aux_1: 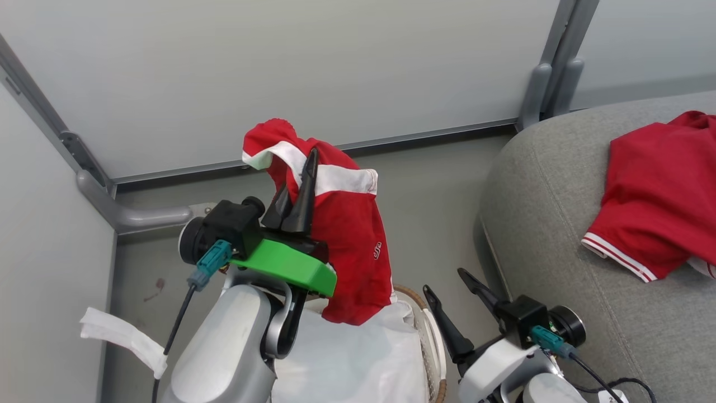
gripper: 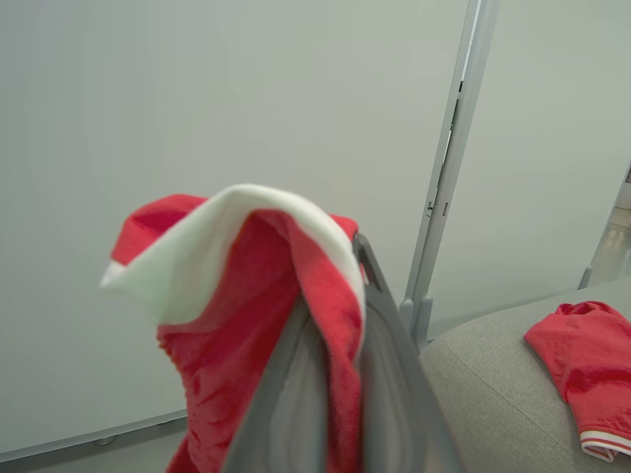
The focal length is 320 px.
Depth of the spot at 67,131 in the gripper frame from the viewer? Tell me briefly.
Close to 41.0 centimeters.
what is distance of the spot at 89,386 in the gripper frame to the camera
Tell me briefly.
Somewhere near 55.0 centimeters.
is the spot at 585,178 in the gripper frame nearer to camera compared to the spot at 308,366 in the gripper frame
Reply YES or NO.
NO.
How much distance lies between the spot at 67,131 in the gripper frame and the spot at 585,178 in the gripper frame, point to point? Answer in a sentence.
I'd say 136.2 centimeters.
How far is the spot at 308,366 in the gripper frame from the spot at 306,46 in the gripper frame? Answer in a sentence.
My estimate is 53.7 centimeters.
